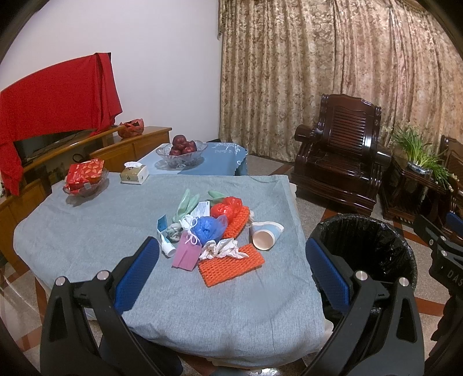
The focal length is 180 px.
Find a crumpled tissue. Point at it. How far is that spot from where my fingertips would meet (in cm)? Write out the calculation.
Where the fingertips would meet: at (232, 236), depth ≈ 13.1 cm
Crumpled tissue: at (223, 249), depth ≈ 37.0 cm
Forward = object depth − fingertip depth = 37.0 − 13.1 = 23.9 cm
Right of the fingertips ≈ -2.1 cm
Down from the fingertips ≈ 9.3 cm
Straight-line distance = √(forward² + right² + down²) = √(23.9² + (-2.1)² + 9.3²) = 25.7 cm
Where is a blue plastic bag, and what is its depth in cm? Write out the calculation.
Location: (207, 228)
Opposite edges: (205, 216), (213, 240)
Size in pixels = √((213 − 205)² + (240 − 216)²) = 25 px
True size ≈ 5.5 cm
Distance = focal length × true size / size in pixels = 180 × 5.5 / 25 = 39.6 cm
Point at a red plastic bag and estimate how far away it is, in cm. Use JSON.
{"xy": [226, 207], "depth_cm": 42.0}
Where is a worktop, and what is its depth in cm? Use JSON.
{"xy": [87, 231], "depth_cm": 42.5}
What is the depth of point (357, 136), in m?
1.465
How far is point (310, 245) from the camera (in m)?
0.103
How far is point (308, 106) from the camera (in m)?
1.871
